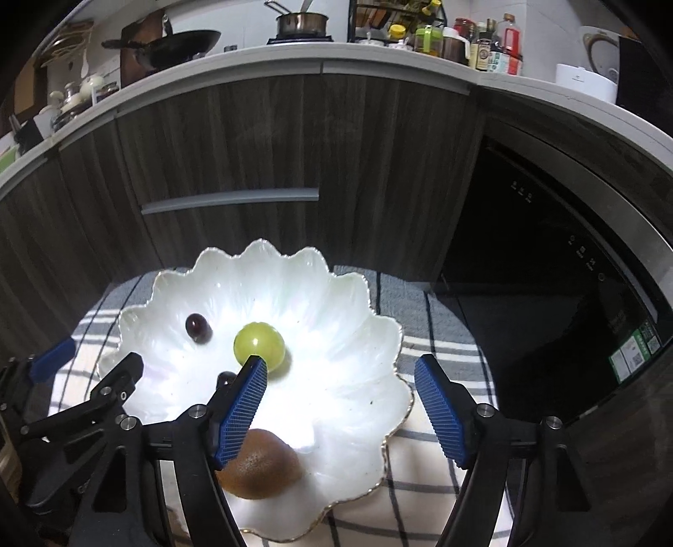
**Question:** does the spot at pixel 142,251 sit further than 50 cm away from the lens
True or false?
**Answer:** True

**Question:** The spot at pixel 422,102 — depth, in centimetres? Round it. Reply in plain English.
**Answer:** The z-distance from the camera to the spot at pixel 422,102 is 47 cm.

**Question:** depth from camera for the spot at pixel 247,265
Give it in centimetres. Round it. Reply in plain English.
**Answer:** The range from the camera to the spot at pixel 247,265 is 28 cm.

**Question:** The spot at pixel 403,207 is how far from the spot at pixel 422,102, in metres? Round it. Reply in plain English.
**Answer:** distance from the spot at pixel 422,102 to the spot at pixel 403,207 is roughly 0.30 m

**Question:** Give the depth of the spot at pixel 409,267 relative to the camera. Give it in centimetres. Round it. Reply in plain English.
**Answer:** From the lens, the spot at pixel 409,267 is about 86 cm away.

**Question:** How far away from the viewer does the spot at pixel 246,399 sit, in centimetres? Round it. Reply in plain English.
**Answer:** Seen from the camera, the spot at pixel 246,399 lies at a depth of 9 cm.

